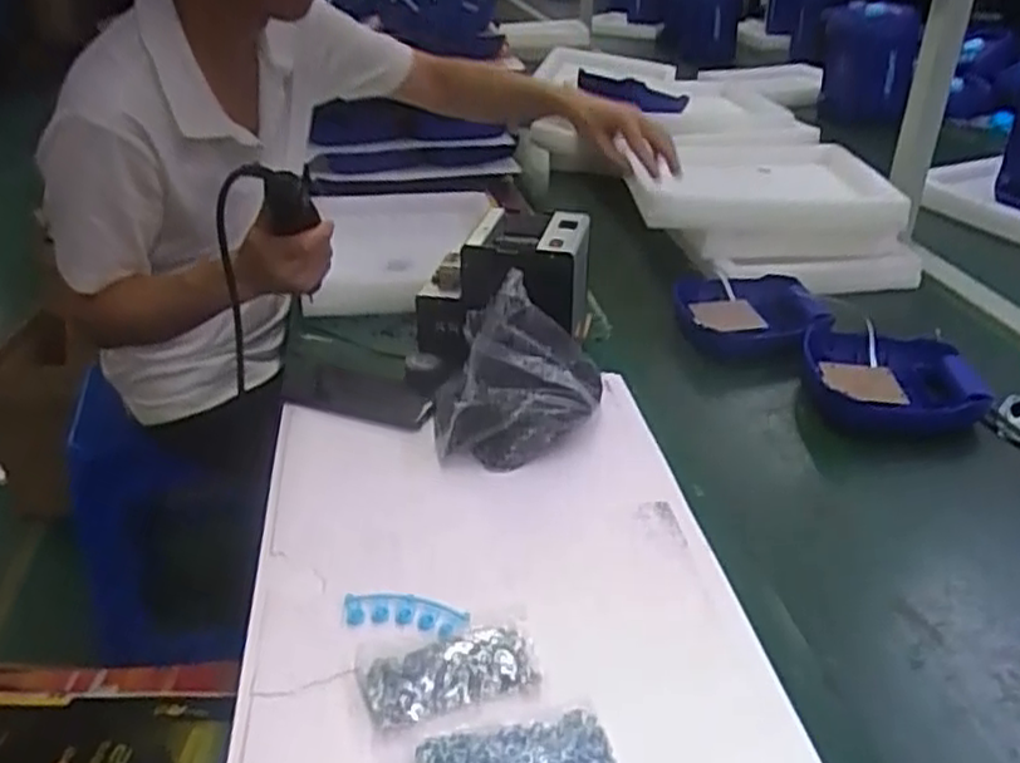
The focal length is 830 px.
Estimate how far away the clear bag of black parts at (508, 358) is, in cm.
85.7
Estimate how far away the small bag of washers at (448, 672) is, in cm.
58.5
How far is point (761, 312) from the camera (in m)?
1.046
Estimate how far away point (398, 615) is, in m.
0.639
